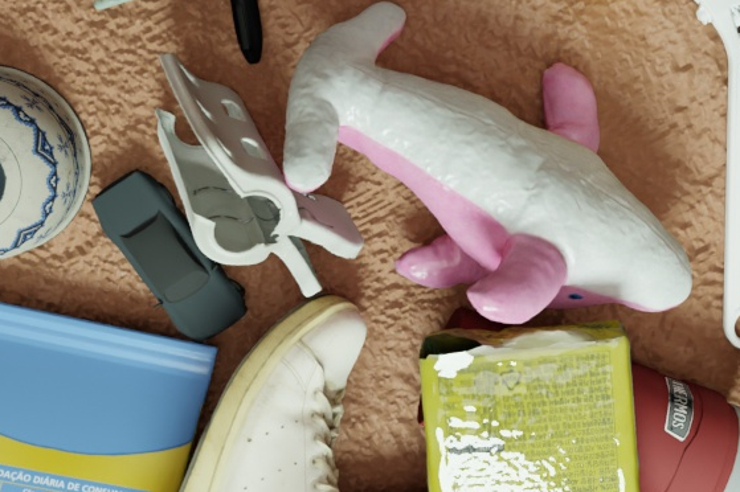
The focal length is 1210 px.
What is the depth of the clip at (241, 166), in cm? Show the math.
Endpoints: (162, 54), (355, 259)
Real span ≈ 15.9 cm
Span in pixels = √((355 − 162)² + (259 − 54)²) = 282 px
Depth = focal length × real span / span in pixels = 1210 × 15.9 / 282 = 68.2 cm
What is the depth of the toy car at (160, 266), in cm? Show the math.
Endpoints: (115, 181), (227, 329)
Real span ≈ 11.1 cm
Span in pixels = √((227 − 115)² + (329 − 181)²) = 186 px
Depth = focal length × real span / span in pixels = 1210 × 11.1 / 186 = 72.2 cm
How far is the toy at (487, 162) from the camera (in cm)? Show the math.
Endpoints: (286, 116), (690, 263)
Real span ≈ 25.1 cm
Span in pixels = √((690 − 286)² + (263 − 116)²) = 430 px
Depth = focal length × real span / span in pixels = 1210 × 25.1 / 430 = 70.6 cm
